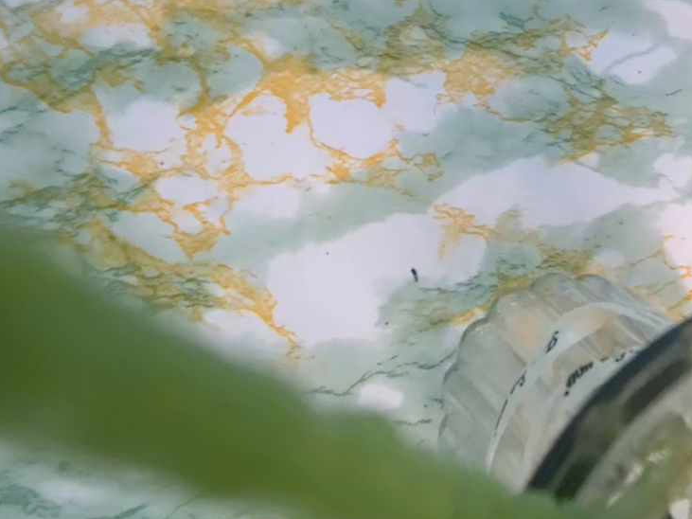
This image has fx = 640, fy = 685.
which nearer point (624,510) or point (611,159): Point (624,510)
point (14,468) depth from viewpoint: 0.307 m
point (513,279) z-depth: 0.277 m
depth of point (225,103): 0.300 m
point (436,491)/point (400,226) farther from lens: Point (400,226)
